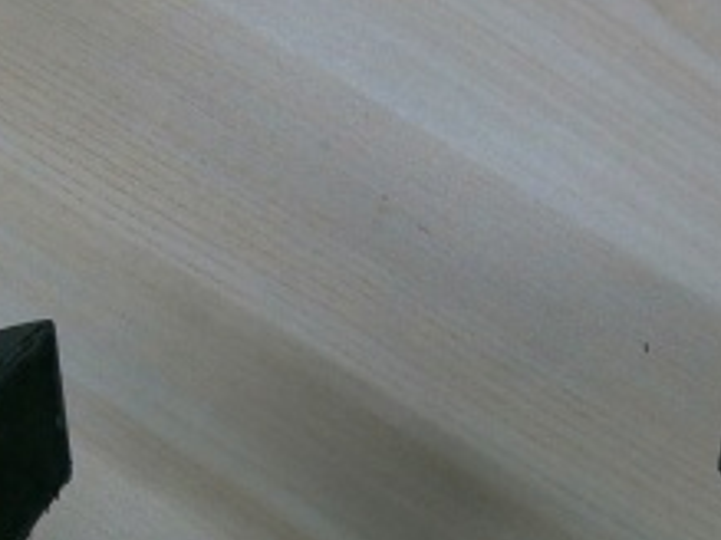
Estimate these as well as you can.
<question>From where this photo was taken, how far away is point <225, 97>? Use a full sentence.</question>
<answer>From the lens, point <225, 97> is about 15.2 centimetres away.</answer>
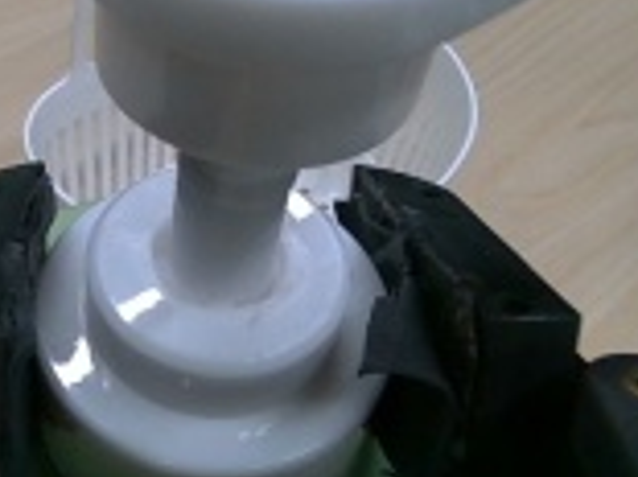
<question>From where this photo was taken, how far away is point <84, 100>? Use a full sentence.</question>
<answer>From the lens, point <84, 100> is about 30.5 centimetres away.</answer>
